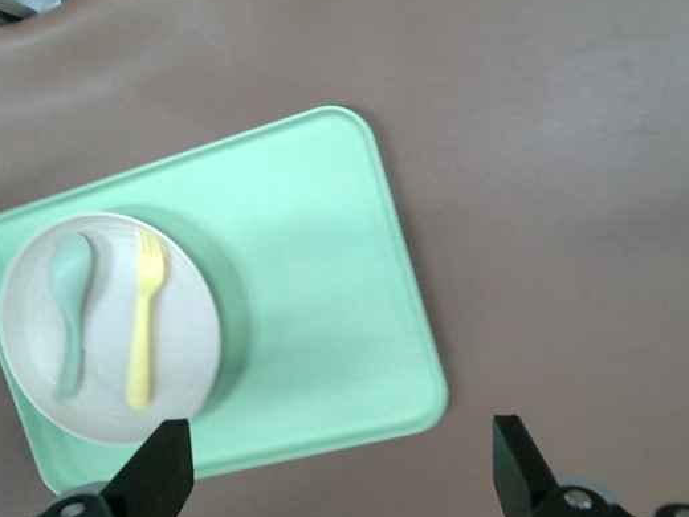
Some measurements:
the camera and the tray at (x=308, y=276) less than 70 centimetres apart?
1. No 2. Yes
2. Yes
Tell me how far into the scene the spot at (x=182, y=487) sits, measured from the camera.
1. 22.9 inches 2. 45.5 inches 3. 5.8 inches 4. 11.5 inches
3. 5.8 inches
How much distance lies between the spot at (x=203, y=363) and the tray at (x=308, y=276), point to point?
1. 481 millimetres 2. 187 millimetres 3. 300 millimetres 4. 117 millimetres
4. 117 millimetres
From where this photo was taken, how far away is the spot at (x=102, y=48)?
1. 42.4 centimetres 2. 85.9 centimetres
1. 42.4 centimetres
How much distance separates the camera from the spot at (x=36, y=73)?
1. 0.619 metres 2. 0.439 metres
2. 0.439 metres
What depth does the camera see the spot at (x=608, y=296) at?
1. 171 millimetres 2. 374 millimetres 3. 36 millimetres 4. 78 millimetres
2. 374 millimetres
